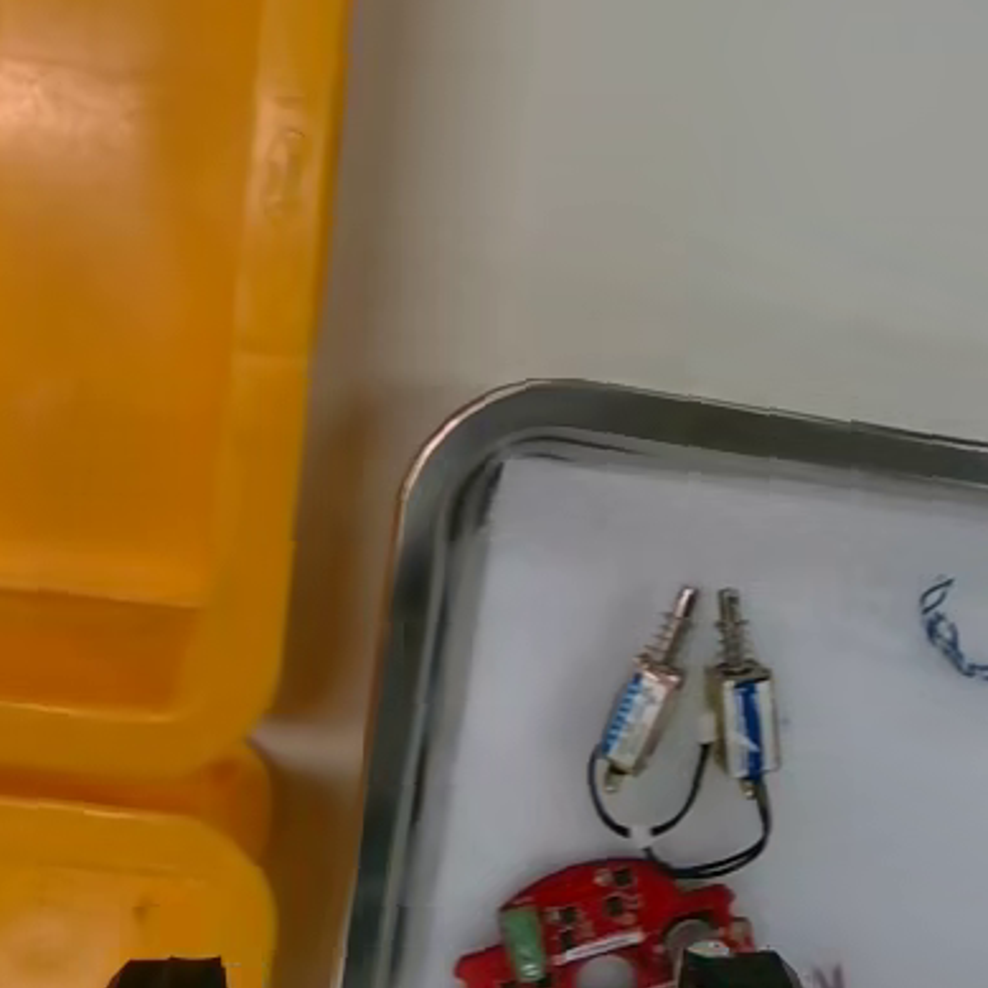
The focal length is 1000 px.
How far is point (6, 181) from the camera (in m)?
0.250
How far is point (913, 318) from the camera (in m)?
0.281
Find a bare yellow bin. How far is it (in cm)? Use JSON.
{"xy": [110, 41], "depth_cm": 24.7}
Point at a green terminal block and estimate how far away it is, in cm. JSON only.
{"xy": [521, 933], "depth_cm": 28.9}
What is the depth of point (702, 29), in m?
0.262
